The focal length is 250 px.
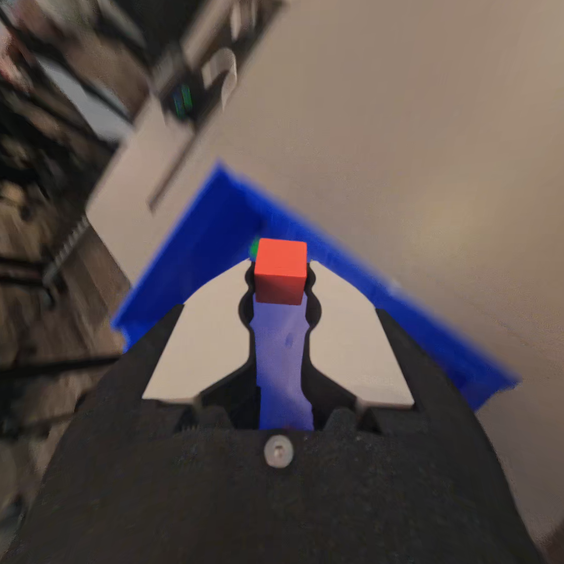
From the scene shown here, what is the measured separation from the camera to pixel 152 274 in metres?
0.266

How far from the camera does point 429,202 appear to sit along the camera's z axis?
0.256 m

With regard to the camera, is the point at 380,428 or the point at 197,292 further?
the point at 197,292

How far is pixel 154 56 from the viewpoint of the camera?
98.5cm

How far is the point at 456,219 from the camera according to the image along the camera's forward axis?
0.800 ft

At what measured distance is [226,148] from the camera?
37.9cm

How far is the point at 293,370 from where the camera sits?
28.2 centimetres

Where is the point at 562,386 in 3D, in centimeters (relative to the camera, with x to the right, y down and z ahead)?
(22.5, 8.4, 19.7)

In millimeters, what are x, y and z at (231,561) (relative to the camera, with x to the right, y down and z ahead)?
(-8, 42, 37)

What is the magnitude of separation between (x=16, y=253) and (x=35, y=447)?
170.1 cm

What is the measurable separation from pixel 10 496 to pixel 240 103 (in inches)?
114.63

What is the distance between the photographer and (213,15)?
0.434 metres

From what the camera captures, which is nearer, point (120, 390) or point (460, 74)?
point (120, 390)

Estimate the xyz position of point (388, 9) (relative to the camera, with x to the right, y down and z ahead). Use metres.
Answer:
(0.130, -0.334, 0.303)

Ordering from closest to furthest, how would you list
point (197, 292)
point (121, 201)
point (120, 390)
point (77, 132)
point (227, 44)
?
point (120, 390) < point (197, 292) < point (227, 44) < point (121, 201) < point (77, 132)

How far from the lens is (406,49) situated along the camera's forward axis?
287 millimetres

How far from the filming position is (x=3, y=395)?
1718 millimetres

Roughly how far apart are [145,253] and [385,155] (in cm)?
39.3

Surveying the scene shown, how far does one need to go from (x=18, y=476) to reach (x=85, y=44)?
3.631 meters

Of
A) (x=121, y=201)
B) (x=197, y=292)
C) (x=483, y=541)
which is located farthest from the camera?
(x=121, y=201)

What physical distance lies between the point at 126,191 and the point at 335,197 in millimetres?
405

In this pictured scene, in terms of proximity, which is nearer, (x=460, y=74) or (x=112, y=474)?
(x=112, y=474)

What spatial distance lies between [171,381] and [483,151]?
328 mm
